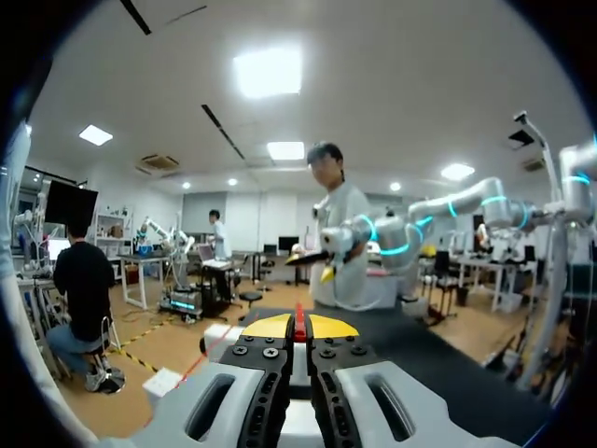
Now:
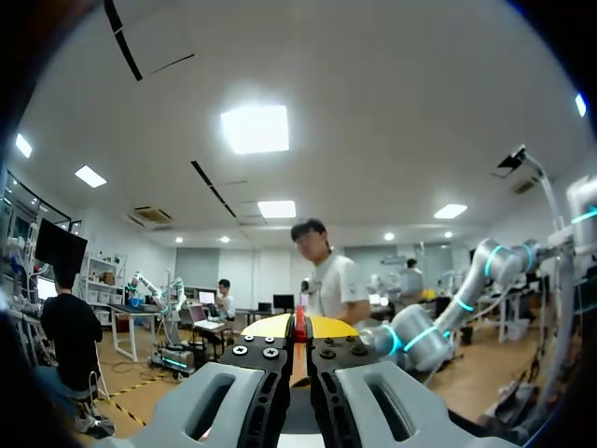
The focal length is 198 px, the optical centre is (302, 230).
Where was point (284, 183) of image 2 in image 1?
[294, 125]
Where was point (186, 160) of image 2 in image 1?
[195, 104]
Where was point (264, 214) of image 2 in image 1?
[273, 155]
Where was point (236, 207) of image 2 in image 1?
[245, 149]
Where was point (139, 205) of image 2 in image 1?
[146, 155]
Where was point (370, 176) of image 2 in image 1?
[380, 124]
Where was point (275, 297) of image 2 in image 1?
[280, 239]
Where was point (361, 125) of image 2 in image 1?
[373, 74]
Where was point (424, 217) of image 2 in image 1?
[431, 173]
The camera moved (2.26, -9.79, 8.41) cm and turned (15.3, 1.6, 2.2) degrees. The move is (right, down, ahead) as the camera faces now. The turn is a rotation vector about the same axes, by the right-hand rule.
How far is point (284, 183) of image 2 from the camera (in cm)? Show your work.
Match in image 1: (294, 125)
Lens distortion: too large to triangulate
Depth ≈ 265.3 cm
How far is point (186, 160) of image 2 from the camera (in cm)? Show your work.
Match in image 1: (195, 104)
Lens distortion: too large to triangulate
Depth ≈ 195.7 cm
